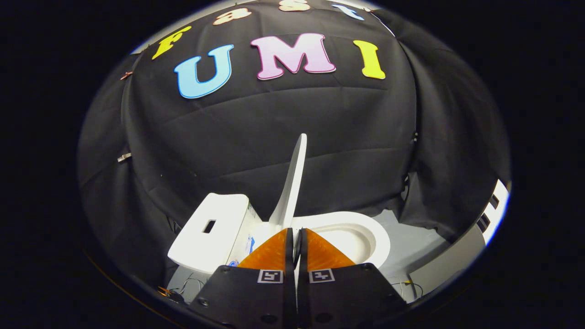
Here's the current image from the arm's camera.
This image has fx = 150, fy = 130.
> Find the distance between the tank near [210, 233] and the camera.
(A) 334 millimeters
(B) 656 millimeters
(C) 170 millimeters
(A) 334 millimeters
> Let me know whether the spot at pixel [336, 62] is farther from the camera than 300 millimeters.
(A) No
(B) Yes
(B) Yes
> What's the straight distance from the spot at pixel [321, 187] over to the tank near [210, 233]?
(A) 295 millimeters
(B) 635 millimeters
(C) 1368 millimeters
(B) 635 millimeters
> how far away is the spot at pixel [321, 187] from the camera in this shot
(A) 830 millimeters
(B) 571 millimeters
(A) 830 millimeters
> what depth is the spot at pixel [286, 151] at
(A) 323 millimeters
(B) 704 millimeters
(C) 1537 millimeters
(B) 704 millimeters
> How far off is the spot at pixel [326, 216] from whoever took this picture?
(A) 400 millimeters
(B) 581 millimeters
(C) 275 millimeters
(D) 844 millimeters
(B) 581 millimeters
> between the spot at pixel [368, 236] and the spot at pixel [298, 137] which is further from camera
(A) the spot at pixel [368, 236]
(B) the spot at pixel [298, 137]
(B) the spot at pixel [298, 137]
